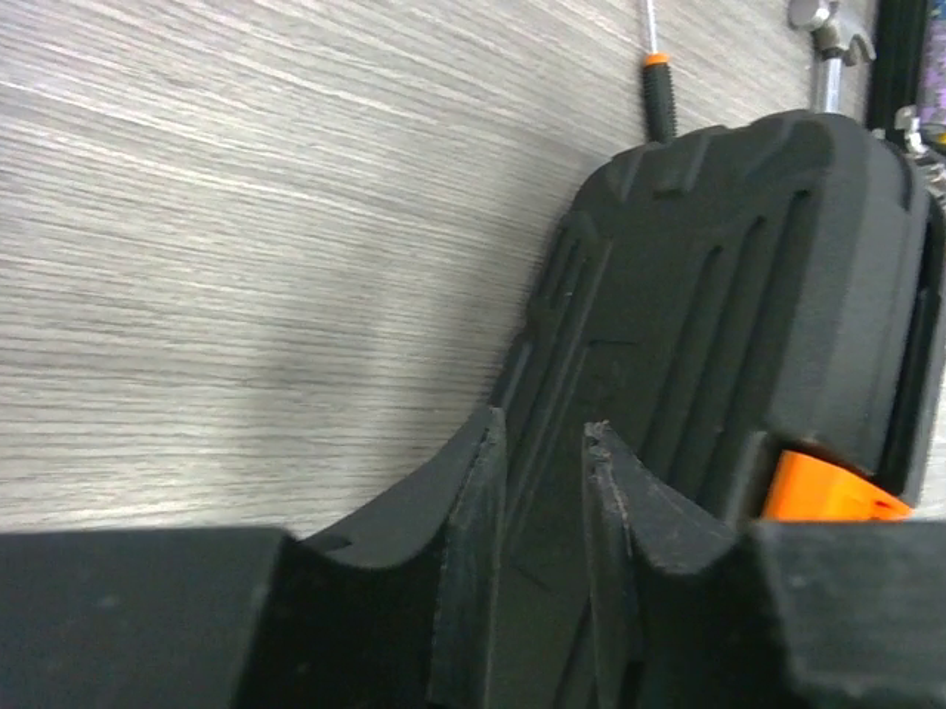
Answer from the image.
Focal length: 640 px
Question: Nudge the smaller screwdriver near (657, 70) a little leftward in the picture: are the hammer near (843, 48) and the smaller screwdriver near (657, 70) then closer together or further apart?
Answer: further apart

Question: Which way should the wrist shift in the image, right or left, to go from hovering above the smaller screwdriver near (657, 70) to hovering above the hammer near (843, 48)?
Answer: right

